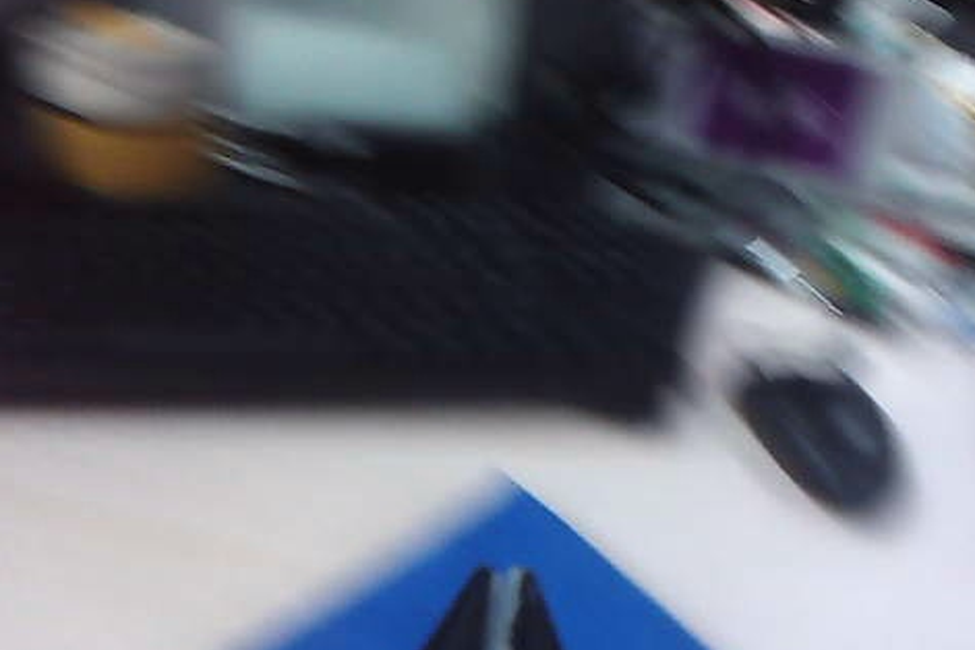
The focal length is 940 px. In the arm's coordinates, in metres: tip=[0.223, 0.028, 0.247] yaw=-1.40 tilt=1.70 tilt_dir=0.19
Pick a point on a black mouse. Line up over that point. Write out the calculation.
Black mouse: pixel (822, 429)
Spot straight below the gripper: below the image
Offset right in the image ≈ 0.144 m
Offset up in the image ≈ 0.312 m
Image right, in the arm's axes = (cos(yaw), sin(yaw)) = (cos(-1.40), sin(-1.40)) = (0.170, -0.985)
Image up, in the arm's axes = (-sin(yaw), cos(yaw)) = (0.985, 0.170)
Move = offset right · image right + offset up · image up = 0.144 · (0.170, -0.985) + 0.312 · (0.985, 0.170) = (0.332, -0.089) m
Target = tip + move = (0.223, 0.028) + (0.332, -0.089) = (0.555, -0.061) m
Distance to move = √(0.332² + (-0.089)²) = 0.344 m
Lined up before moving (within 0.02 m)? 0.344 ≥ 0.02, so no
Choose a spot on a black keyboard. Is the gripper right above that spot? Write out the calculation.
Black keyboard: pixel (249, 294)
Spot straight below the gripper: below the image
Offset right in the image ≈ -0.142 m
Offset up in the image ≈ 0.342 m
Image right, in the arm's axes = (cos(yaw), sin(yaw)) = (cos(-1.40), sin(-1.40)) = (0.170, -0.985)
Image up, in the arm's axes = (-sin(yaw), cos(yaw)) = (0.985, 0.170)
Move = offset right · image right + offset up · image up = -0.142 · (0.170, -0.985) + 0.342 · (0.985, 0.170) = (0.313, 0.198) m
Target = tip + move = (0.223, 0.028) + (0.313, 0.198) = (0.536, 0.226) m
Distance to move = √(0.313² + 0.198²) = 0.370 m
Lined up (within 0.02 m)? 0.370 ≥ 0.02, so no
